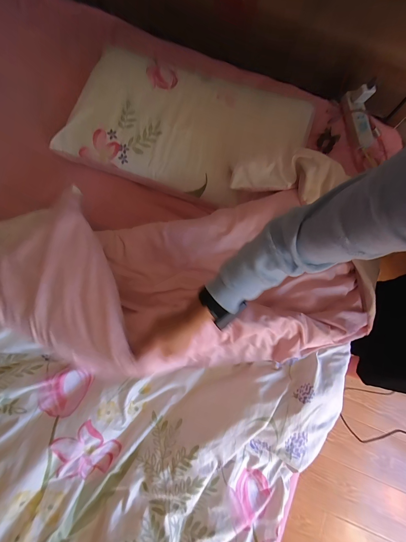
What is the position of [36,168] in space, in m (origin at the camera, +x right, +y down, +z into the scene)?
(-0.526, -0.325, 0.735)

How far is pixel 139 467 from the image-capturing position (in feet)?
1.71

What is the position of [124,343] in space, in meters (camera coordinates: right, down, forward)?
(-0.139, 0.129, 0.411)

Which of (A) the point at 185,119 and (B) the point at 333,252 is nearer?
(B) the point at 333,252

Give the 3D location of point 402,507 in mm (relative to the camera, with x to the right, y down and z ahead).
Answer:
(745, 882, 866)

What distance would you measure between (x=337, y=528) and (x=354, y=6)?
1655 mm

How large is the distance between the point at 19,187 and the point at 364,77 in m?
1.15

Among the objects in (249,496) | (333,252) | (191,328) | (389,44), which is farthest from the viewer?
(389,44)

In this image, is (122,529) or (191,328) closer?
(191,328)

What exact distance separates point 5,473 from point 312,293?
79.2 centimetres

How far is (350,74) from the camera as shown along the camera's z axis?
0.75m

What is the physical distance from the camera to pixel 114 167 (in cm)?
71.7

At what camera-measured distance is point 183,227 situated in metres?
0.62

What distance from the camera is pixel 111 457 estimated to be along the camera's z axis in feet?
1.79

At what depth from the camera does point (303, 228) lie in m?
0.31

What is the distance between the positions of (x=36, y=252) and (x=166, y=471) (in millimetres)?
557

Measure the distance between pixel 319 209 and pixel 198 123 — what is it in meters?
0.56

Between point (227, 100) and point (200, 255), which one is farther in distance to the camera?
point (227, 100)

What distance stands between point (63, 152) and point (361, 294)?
952mm

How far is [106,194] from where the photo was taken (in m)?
0.76

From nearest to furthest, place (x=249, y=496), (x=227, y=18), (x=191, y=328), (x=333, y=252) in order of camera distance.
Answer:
(x=333, y=252) → (x=191, y=328) → (x=249, y=496) → (x=227, y=18)

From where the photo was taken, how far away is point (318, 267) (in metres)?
0.34

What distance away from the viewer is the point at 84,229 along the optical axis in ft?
1.67
